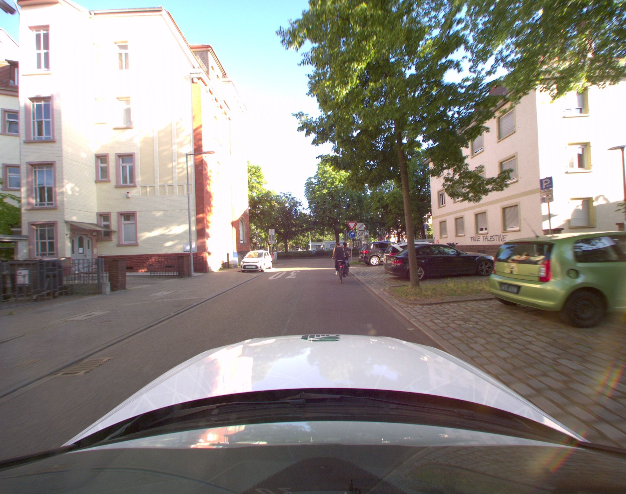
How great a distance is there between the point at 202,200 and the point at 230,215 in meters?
4.74

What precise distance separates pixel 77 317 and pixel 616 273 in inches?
422

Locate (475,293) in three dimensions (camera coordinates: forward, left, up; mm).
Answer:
(6132, -4131, -1240)

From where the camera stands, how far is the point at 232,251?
20.8 metres

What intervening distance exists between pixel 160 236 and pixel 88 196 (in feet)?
16.9

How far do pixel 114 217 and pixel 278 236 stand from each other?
2645cm

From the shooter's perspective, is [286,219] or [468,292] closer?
[468,292]

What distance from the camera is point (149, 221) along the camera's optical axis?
1596 centimetres

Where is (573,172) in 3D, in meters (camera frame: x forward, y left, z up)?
(12.80, -14.01, 3.93)

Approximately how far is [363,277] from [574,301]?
7689 mm

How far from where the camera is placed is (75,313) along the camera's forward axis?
19.6 ft

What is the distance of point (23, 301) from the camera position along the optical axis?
7256 millimetres

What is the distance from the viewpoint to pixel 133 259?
1593 centimetres

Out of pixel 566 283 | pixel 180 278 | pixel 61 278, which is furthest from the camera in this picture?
pixel 180 278

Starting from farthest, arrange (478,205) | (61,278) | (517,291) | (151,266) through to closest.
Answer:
(478,205) → (151,266) → (61,278) → (517,291)

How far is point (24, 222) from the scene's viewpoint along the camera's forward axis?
17.4 m

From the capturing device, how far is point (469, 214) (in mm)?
19013

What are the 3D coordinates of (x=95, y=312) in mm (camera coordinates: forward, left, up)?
(6028, 5726, -1714)

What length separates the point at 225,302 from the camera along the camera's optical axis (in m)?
7.16

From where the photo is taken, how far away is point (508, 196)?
49.4ft

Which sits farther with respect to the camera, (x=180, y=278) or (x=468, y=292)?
(x=180, y=278)

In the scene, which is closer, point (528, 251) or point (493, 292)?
point (528, 251)

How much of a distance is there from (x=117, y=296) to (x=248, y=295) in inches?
173
